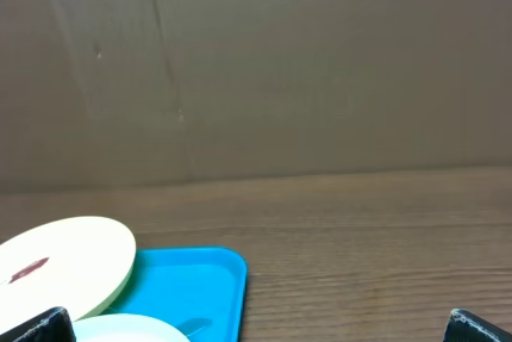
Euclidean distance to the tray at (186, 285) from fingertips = 31.5 cm
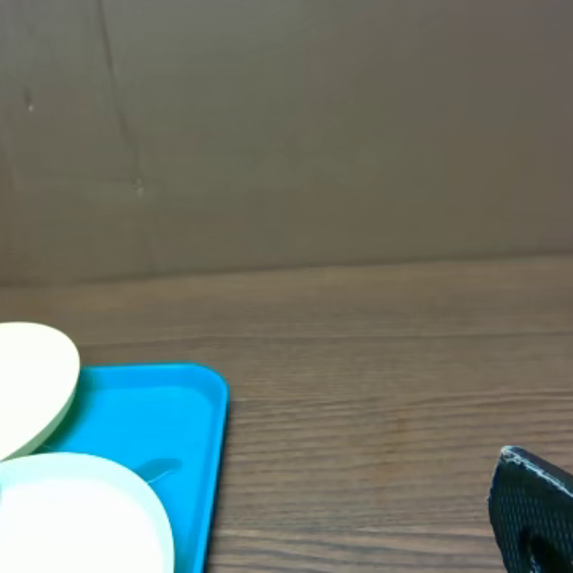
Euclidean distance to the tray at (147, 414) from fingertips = 31.5 cm
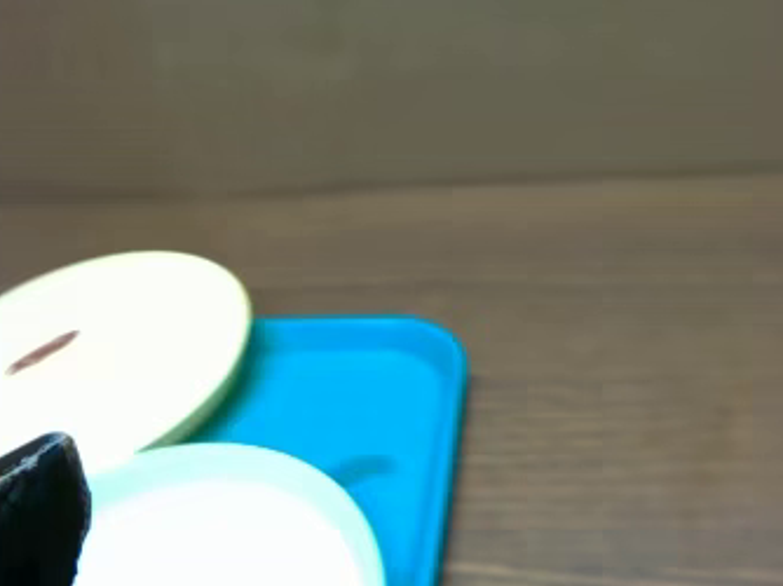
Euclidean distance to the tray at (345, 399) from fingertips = 30.9 cm
